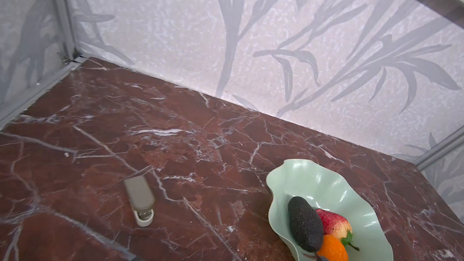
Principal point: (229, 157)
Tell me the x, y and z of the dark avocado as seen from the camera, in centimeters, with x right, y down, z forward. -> (12.4, 9.6, 31.2)
